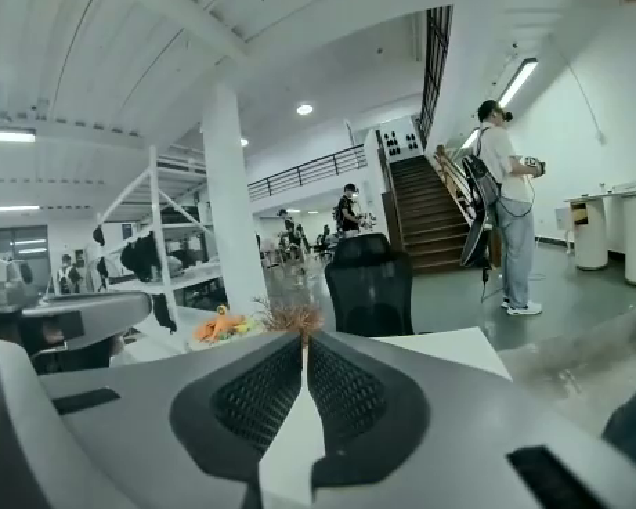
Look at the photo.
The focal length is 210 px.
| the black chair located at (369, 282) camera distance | 1.17 m |
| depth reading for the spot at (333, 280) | 1.25 m |
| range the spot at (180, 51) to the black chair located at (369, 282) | 2.25 m |
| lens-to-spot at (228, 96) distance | 1.43 m |
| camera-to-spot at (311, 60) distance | 3.88 m |
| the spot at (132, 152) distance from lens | 1.90 m |
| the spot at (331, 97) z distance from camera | 5.46 m |
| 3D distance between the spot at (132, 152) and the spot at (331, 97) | 5.83 m |
